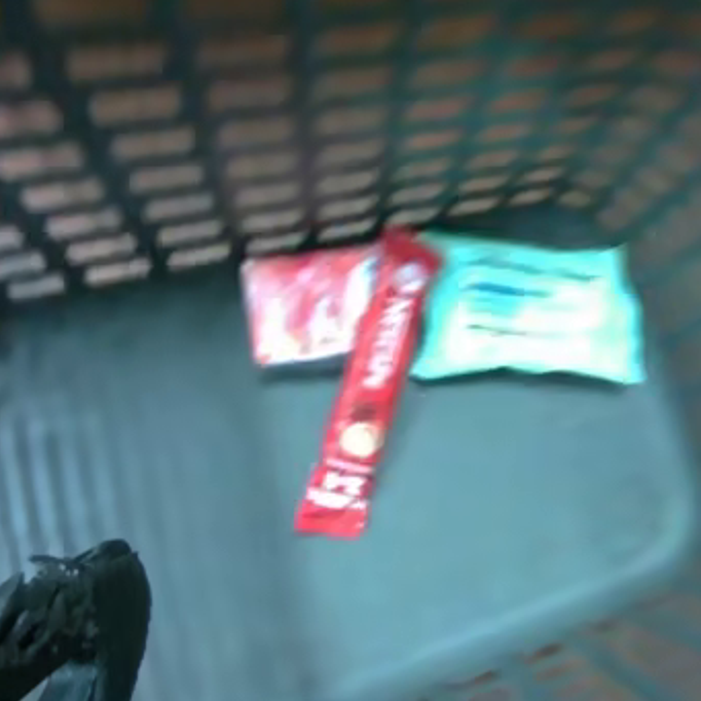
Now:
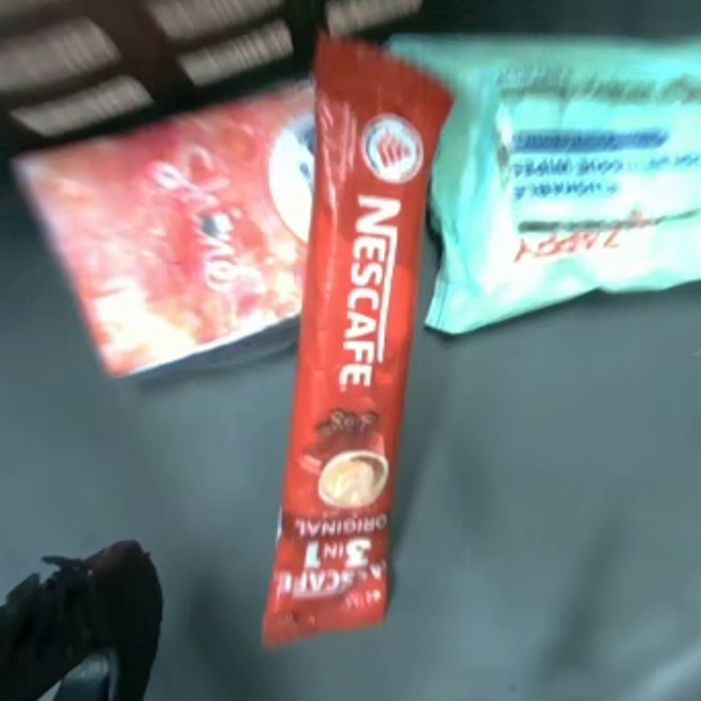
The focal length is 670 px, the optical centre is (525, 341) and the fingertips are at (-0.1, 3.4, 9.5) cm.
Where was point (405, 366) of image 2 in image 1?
[397, 384]
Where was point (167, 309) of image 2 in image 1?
[290, 335]
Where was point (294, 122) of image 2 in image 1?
[367, 261]
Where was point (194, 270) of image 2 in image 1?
[306, 320]
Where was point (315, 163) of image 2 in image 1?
[372, 280]
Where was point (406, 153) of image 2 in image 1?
[415, 280]
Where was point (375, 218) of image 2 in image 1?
[395, 308]
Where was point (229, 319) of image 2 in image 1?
[317, 346]
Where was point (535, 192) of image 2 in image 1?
[476, 310]
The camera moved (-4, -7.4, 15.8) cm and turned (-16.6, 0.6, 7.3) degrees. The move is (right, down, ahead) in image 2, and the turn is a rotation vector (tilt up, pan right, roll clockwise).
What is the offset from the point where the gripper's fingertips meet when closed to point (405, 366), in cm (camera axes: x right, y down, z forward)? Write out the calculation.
Match in image 1: (397, 384)
Lens distortion: small
Without the rotation = (397, 384) rotated by (16.6, -0.6, -7.3) degrees = (381, 205)
Parallax in y = 205 - 366 = -161 px
Pixels from centre = 205 - 341 = -136 px
Depth = (focal length * move down - pixels from centre * move ahead) / parallax = (670 * (-7.4) - (-136) * 15.8) / (-161) = (-4958 - (-2148.8)) / (-161) = -2809.2 / (-161) = 17.4 cm
Right of the camera = (x - centre x) * depth / focal length = (405 - 525) * 17.4 / 670 = -3.1 cm
Down from the camera = (y - centre y) * depth / focal length = (366 - 341) * 17.4 / 670 = 0.6 cm
Offset = (right, down, depth) - fingertips = (-3.1, 0.6, 17.4) - (-0.1, 3.4, 9.5) = (-3.0, -2.8, 7.9) cm
Would the fingertips close on that exact spot? no
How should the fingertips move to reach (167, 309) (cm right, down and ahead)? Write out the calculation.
Match in image 1: (290, 335)
Lens distortion: small
Without the rotation = (290, 335) rotated by (16.6, -0.6, -7.3) degrees = (261, 167)
Parallax in y = 167 - 309 = -142 px
Pixels from centre = 167 - 341 = -174 px
Depth = (focal length * move down - pixels from centre * move ahead) / parallax = (670 * (-7.4) - (-174) * 15.8) / (-142) = (-4958 - (-2749.2)) / (-142) = -2208.8 / (-142) = 15.6 cm
Right of the camera = (x - centre x) * depth / focal length = (167 - 525) * 15.6 / 670 = -8.3 cm
Down from the camera = (y - centre y) * depth / focal length = (309 - 341) * 15.6 / 670 = -0.7 cm
Offset = (right, down, depth) - fingertips = (-8.3, -0.7, 15.6) - (-0.1, 3.4, 9.5) = (-8.2, -4.1, 6.1) cm
Would the fingertips close on that exact spot? no
